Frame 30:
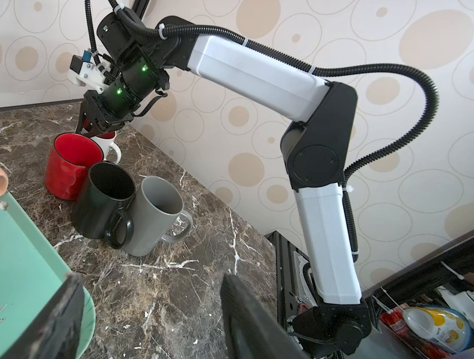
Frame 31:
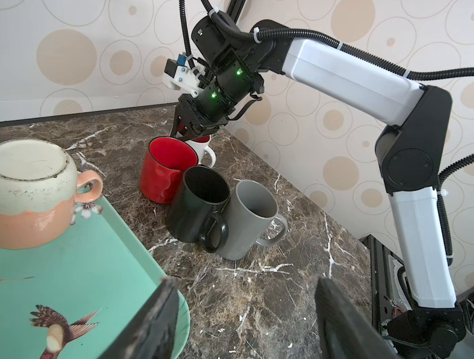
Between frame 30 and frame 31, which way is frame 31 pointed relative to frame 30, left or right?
left

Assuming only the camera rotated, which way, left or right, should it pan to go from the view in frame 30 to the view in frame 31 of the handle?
left

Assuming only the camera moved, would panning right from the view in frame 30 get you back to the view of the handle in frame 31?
no

